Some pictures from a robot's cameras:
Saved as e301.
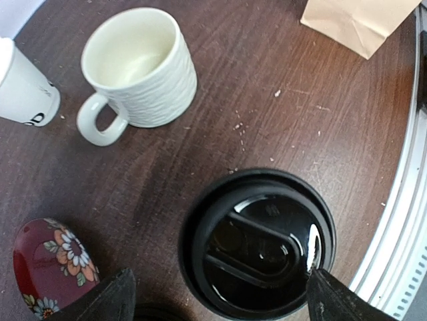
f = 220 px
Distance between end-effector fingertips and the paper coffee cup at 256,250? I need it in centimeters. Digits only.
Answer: 3.0
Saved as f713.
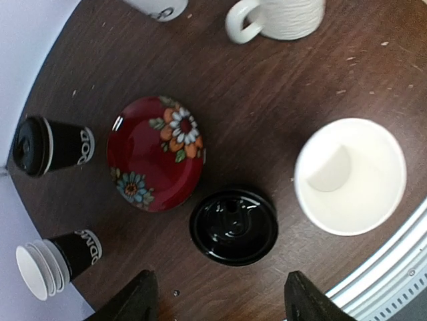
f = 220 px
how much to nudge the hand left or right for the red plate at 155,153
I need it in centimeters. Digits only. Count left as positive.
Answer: +9.1
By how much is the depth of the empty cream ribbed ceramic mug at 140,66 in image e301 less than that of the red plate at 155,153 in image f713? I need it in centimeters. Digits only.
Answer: 6.4
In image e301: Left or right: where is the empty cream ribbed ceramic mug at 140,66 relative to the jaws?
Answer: left
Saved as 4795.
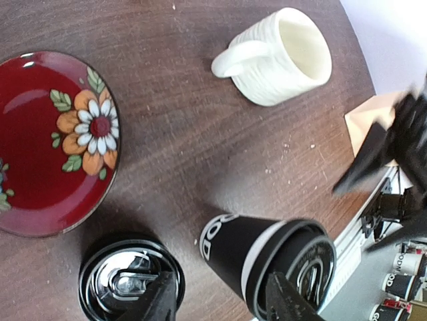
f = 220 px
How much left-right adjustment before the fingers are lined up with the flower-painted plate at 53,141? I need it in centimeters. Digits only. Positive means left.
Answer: +14.3
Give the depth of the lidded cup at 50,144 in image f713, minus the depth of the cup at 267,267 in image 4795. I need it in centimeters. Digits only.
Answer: 10.5
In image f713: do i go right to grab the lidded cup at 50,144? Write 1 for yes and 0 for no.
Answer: 0
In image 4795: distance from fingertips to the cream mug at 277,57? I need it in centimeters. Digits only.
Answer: 19.0
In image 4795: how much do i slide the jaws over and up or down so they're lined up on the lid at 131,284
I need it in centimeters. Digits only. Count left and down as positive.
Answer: +7.6, +7.0
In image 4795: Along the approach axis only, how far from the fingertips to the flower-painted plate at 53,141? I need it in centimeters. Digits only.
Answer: 8.5
